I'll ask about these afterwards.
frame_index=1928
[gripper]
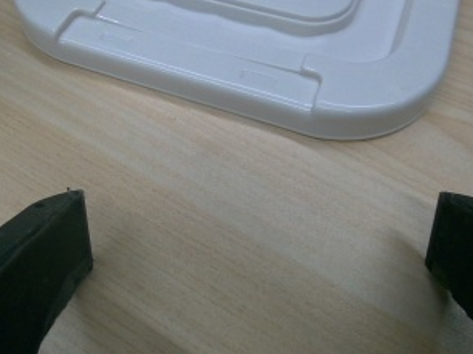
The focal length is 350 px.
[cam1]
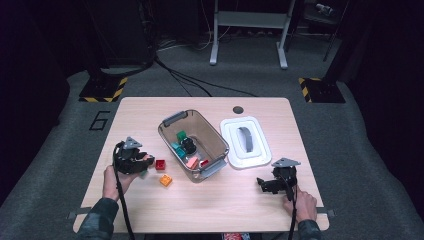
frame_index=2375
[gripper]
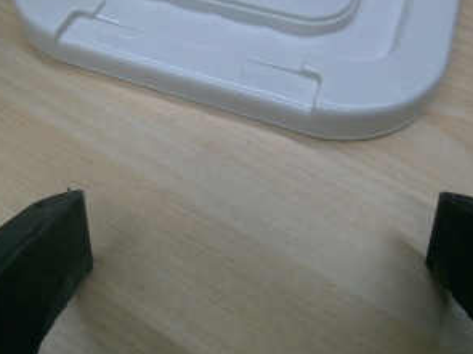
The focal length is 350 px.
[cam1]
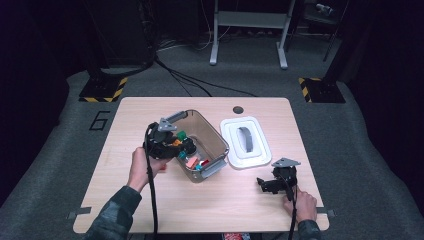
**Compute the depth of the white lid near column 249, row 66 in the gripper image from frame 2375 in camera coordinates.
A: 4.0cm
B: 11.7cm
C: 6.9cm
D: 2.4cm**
B: 11.7cm

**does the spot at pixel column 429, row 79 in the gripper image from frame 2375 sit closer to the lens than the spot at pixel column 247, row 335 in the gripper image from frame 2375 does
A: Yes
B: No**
B: No

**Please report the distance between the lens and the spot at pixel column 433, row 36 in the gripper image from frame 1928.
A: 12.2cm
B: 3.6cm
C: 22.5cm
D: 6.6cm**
A: 12.2cm

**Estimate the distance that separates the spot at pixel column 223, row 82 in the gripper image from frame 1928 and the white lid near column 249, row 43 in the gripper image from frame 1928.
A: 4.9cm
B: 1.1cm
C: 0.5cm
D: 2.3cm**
D: 2.3cm

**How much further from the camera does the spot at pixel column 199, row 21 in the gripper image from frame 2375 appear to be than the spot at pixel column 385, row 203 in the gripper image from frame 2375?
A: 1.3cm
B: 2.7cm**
B: 2.7cm

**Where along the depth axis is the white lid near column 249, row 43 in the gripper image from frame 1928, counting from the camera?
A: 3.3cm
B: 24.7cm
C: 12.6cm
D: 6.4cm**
C: 12.6cm

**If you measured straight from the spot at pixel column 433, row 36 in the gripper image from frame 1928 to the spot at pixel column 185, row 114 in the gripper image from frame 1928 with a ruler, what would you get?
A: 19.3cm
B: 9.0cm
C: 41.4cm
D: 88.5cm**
B: 9.0cm

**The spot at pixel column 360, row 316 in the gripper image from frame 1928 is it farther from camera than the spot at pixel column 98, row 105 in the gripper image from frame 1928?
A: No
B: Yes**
A: No

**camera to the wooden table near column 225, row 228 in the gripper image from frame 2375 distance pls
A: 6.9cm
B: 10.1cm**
B: 10.1cm

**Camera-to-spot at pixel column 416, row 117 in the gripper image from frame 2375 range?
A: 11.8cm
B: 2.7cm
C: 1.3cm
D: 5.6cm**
A: 11.8cm

